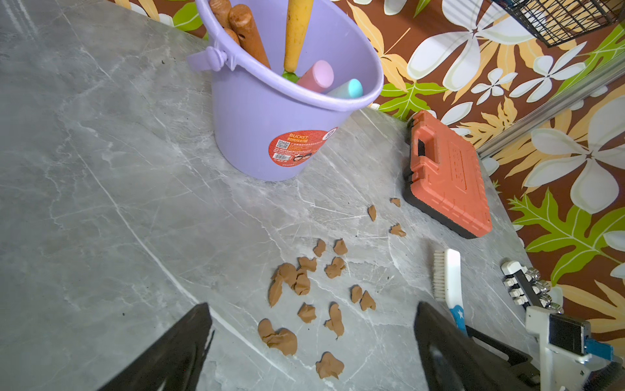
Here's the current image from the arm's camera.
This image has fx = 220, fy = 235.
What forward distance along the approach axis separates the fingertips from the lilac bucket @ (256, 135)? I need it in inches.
The lilac bucket @ (256, 135): 7.3 in.
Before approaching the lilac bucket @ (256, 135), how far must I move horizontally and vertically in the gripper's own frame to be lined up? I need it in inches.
Go 2.4 in left and 1.2 in up.
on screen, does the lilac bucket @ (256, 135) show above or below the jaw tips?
In the picture, the lilac bucket @ (256, 135) is above the jaw tips.
